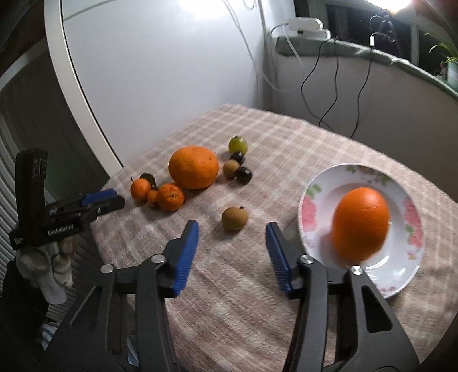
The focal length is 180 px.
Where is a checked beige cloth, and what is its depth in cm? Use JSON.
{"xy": [231, 319], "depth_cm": 13.2}
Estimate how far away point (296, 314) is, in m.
0.124
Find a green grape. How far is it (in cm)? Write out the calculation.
Pixel: (237, 144)
Endpoints: (228, 143), (248, 146)
Size in the image = sqrt((248 - 228)^2 + (146 - 143)^2) = 20 px
Physical size ≈ 3.4 cm
Depth = focal length * physical size / size in the image = 180 * 3.4 / 20 = 30.6 cm
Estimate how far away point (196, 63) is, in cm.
39.1
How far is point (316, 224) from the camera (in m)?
0.171
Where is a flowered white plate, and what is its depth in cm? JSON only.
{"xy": [333, 186], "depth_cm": 20.0}
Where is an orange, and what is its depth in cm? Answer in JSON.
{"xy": [193, 166], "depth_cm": 23.3}
